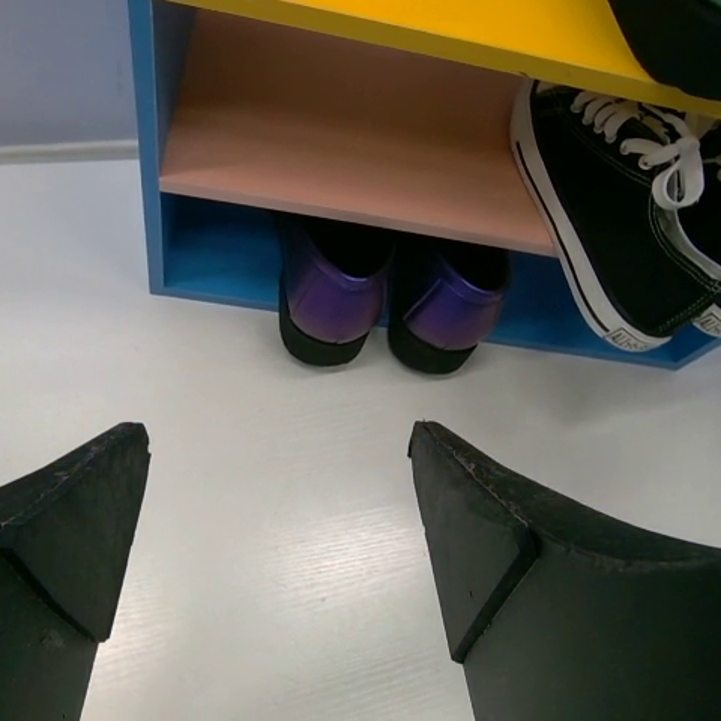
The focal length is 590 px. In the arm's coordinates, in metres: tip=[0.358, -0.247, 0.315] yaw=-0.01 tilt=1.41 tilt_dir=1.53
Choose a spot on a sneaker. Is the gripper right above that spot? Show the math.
Sneaker: pixel (609, 165)
Going straight down, the gripper lands at: (211, 603)
Gap right in the picture ≈ 0.228 m
Gap up in the picture ≈ 0.240 m
Picture right, in the arm's axes = (cos(yaw), sin(yaw)) = (cos(-0.01), sin(-0.01)) = (1.000, -0.010)
Picture up, in the arm's axes = (-sin(yaw), cos(yaw)) = (0.010, 1.000)
Move = gap right × picture right + gap up × picture up = 0.228 × (1.000, -0.010) + 0.240 × (0.010, 1.000) = (0.230, 0.238) m
New position = tip + move = (0.358, -0.247) + (0.230, 0.238) = (0.588, -0.009) m
Distance to move = √(0.230² + 0.238²) = 0.331 m
Lined up (within 0.02 m)? 0.331 ≥ 0.02, so no
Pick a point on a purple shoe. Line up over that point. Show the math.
Purple shoe: pixel (335, 262)
Going straight down, the gripper lands at: (211, 603)
Gap right in the picture ≈ 0.066 m
Gap up in the picture ≈ 0.211 m
Picture right, in the arm's axes = (cos(yaw), sin(yaw)) = (cos(-0.01), sin(-0.01)) = (1.000, -0.010)
Picture up, in the arm's axes = (-sin(yaw), cos(yaw)) = (0.010, 1.000)
Move = gap right × picture right + gap up × picture up = 0.066 × (1.000, -0.010) + 0.211 × (0.010, 1.000) = (0.068, 0.210) m
New position = tip + move = (0.358, -0.247) + (0.068, 0.210) = (0.426, -0.037) m
Distance to move = √(0.068² + 0.210²) = 0.221 m
Lined up to begin with (within 0.02 m)? 0.221 ≥ 0.02, so no
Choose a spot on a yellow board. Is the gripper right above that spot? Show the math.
Yellow board: pixel (559, 41)
Going straight down, the gripper lands at: (211, 603)
Gap right in the picture ≈ 0.144 m
Gap up in the picture ≈ 0.230 m
Picture right, in the arm's axes = (cos(yaw), sin(yaw)) = (cos(-0.01), sin(-0.01)) = (1.000, -0.010)
Picture up, in the arm's axes = (-sin(yaw), cos(yaw)) = (0.010, 1.000)
Move = gap right × picture right + gap up × picture up = 0.144 × (1.000, -0.010) + 0.230 × (0.010, 1.000) = (0.146, 0.229) m
New position = tip + move = (0.358, -0.247) + (0.146, 0.229) = (0.504, -0.018) m
Distance to move = √(0.146² + 0.229²) = 0.272 m
Lined up (within 0.02 m)? 0.272 ≥ 0.02, so no
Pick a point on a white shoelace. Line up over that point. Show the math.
White shoelace: pixel (676, 187)
Going straight down, the gripper lands at: (211, 603)
Gap right in the picture ≈ 0.248 m
Gap up in the picture ≈ 0.204 m
Picture right, in the arm's axes = (cos(yaw), sin(yaw)) = (cos(-0.01), sin(-0.01)) = (1.000, -0.010)
Picture up, in the arm's axes = (-sin(yaw), cos(yaw)) = (0.010, 1.000)
Move = gap right × picture right + gap up × picture up = 0.248 × (1.000, -0.010) + 0.204 × (0.010, 1.000) = (0.250, 0.202) m
New position = tip + move = (0.358, -0.247) + (0.250, 0.202) = (0.608, -0.045) m
Distance to move = √(0.250² + 0.202²) = 0.321 m
Lined up to begin with (within 0.02 m)? 0.321 ≥ 0.02, so no
